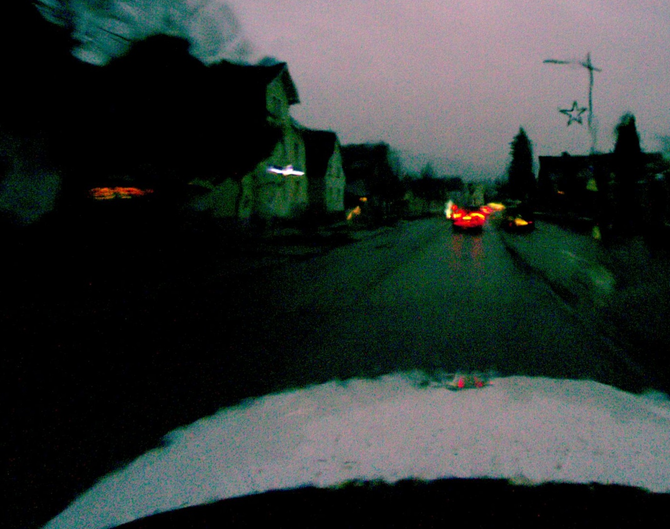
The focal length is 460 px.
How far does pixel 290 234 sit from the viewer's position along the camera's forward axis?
25.8 metres

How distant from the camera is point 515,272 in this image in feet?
32.9

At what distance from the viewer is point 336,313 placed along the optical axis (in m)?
7.02

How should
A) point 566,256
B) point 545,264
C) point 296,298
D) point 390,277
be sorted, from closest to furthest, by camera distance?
point 296,298 → point 390,277 → point 545,264 → point 566,256

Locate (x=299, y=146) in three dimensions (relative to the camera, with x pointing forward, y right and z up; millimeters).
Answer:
(42332, -3247, 10512)

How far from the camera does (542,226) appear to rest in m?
24.3

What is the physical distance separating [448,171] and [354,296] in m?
40.9

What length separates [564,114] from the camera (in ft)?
62.4

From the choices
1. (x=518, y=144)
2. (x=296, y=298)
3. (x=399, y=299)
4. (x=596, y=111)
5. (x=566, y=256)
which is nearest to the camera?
(x=399, y=299)

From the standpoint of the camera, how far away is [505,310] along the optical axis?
656 centimetres

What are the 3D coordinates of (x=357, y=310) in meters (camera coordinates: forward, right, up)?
(7.16, 0.36, -0.68)

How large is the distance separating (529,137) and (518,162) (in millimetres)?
4157

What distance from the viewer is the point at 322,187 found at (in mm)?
48714

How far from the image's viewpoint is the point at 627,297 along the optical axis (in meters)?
6.36

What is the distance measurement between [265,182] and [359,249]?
17097 millimetres

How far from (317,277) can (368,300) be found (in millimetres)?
3194

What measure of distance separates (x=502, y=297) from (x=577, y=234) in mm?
14725

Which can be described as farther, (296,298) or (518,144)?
(518,144)

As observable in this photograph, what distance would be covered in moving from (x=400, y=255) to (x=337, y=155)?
129 ft

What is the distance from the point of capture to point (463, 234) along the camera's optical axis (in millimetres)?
26524

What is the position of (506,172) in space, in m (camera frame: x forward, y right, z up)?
(56.49, 22.22, 11.72)

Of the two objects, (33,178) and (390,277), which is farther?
(33,178)

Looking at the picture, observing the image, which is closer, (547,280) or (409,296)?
(409,296)
